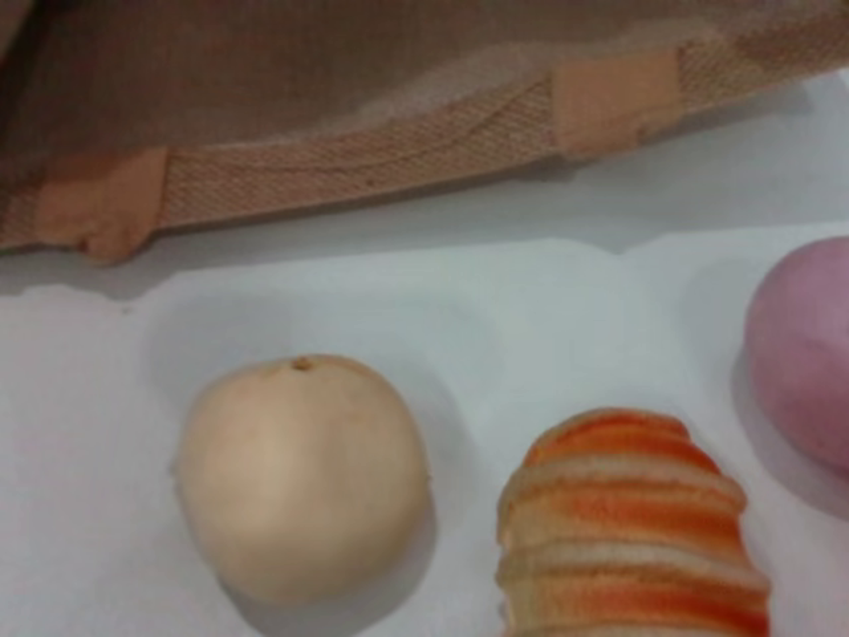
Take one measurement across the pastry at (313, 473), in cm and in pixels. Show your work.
True span ≈ 6.1 cm
Edge pixels: (185, 516), (421, 438)
Apparent span = sqrt((421 - 185)^2 + (516 - 438)^2) = 249 px
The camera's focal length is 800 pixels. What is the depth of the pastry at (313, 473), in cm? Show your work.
Depth = focal length * true span / apparent span = 800 * 6.1 / 249 = 19.6 cm
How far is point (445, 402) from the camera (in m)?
0.247
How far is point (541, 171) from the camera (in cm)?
29.2
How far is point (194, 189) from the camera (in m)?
0.266
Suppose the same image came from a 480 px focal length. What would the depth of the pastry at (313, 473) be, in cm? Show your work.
Depth = focal length * true span / apparent span = 480 * 6.1 / 249 = 11.8 cm
